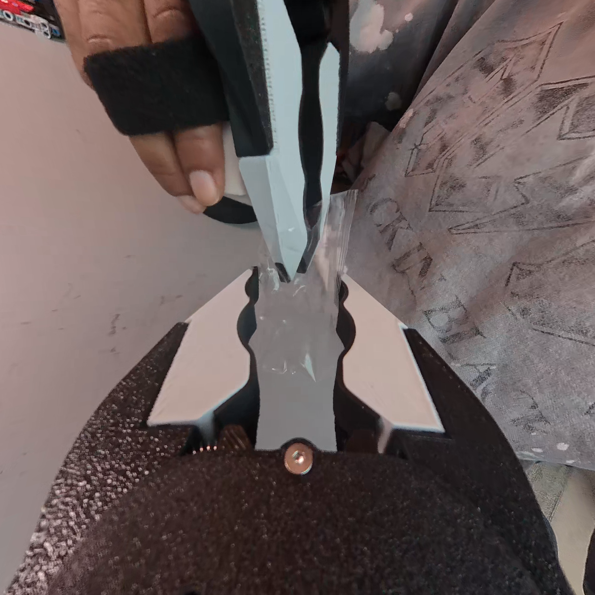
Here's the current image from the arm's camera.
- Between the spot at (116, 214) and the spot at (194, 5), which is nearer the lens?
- The spot at (194, 5)
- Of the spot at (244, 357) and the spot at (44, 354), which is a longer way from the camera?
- The spot at (44, 354)
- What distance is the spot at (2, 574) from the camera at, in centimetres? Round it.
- 10 centimeters
